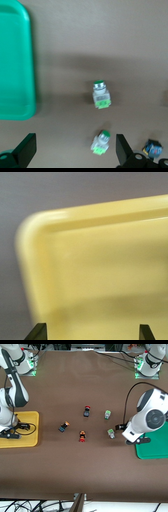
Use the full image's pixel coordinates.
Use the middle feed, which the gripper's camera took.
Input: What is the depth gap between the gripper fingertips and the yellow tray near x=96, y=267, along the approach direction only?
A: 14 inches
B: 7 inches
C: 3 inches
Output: C
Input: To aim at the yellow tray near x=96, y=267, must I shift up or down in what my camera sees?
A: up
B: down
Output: A
